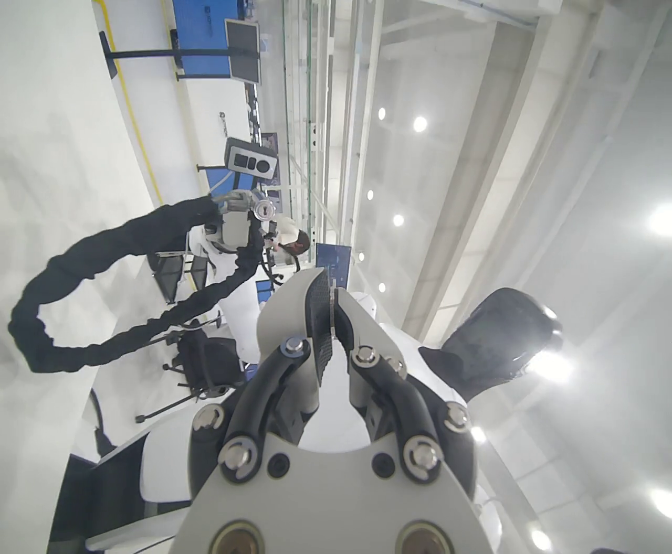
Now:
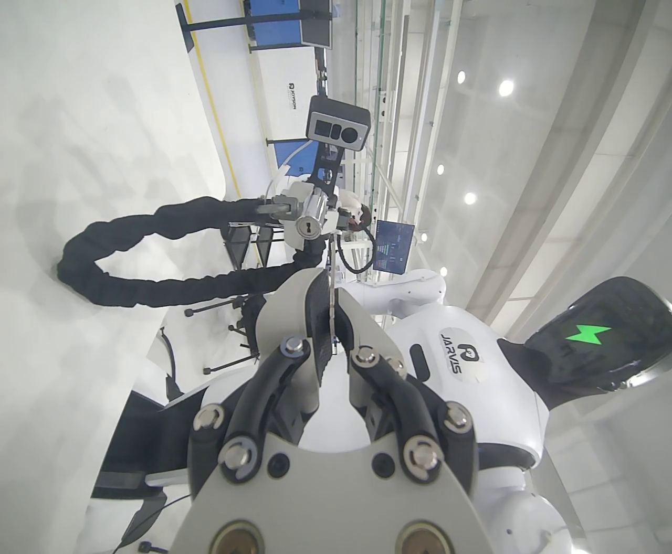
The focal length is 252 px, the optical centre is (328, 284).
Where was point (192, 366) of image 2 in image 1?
[123, 417]
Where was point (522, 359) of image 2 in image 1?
[439, 362]
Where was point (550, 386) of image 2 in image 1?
[464, 382]
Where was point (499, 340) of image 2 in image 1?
[420, 348]
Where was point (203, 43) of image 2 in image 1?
[127, 70]
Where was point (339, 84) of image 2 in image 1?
[271, 115]
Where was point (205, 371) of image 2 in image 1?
[137, 420]
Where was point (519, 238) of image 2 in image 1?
[441, 253]
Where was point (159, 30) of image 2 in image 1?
[85, 77]
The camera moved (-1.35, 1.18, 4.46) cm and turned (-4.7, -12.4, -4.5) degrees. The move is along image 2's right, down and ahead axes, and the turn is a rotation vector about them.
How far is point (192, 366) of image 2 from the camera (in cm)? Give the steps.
In image 1: (123, 417)
Lens distortion: too large to triangulate
Depth ~ 178.2 cm
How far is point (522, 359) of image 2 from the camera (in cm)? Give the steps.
In image 1: (439, 362)
Lens distortion: too large to triangulate
Depth ~ 43.1 cm
